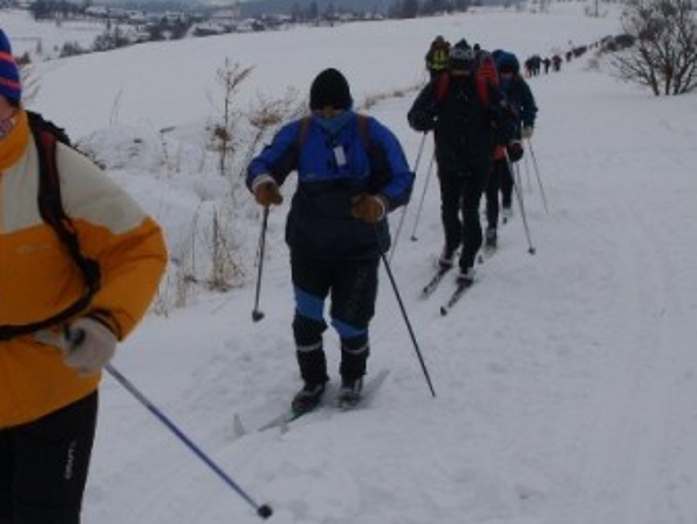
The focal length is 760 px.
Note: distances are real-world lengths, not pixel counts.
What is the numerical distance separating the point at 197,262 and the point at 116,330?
5913mm

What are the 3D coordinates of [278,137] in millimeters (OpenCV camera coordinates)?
(-445, -791, 4753)

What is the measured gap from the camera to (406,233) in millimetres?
9405

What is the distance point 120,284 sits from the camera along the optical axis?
2.29m

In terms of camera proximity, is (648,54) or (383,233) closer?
(383,233)

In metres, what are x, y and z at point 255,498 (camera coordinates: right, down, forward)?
(-0.47, 1.17, 3.89)

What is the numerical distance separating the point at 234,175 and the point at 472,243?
4784 millimetres

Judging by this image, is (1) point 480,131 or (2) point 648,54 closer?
(1) point 480,131

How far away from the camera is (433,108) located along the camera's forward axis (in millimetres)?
7276

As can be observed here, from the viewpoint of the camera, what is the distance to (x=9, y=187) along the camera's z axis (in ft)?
7.39

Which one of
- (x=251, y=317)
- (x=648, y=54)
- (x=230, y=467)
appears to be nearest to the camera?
(x=230, y=467)

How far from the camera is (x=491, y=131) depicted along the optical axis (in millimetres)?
7211

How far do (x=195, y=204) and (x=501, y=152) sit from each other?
3672 mm

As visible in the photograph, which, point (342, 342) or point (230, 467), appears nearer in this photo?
point (230, 467)

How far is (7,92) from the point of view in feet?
7.52

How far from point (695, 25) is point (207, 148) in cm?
1711

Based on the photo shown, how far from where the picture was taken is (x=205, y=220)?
8.71 m

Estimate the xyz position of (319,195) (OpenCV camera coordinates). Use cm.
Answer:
(-18, -41, 464)

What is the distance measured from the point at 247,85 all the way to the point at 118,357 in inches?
1083

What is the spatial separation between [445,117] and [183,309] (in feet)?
9.95

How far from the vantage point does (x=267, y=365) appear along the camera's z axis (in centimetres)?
560

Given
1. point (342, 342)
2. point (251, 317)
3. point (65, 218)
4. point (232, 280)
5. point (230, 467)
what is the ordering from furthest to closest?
point (232, 280), point (251, 317), point (342, 342), point (230, 467), point (65, 218)

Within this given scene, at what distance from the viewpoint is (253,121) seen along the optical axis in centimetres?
1299
